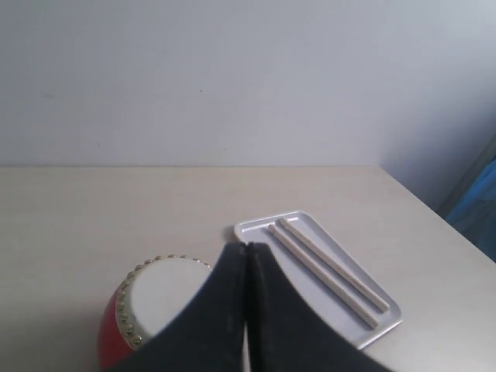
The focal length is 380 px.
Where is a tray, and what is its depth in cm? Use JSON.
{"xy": [326, 304], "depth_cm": 57.8}
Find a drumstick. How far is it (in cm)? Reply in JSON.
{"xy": [293, 248], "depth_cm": 64.9}
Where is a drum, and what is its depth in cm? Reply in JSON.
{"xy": [160, 286], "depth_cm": 37.1}
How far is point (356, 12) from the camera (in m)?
0.73
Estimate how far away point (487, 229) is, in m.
1.55
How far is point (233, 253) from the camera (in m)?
0.10
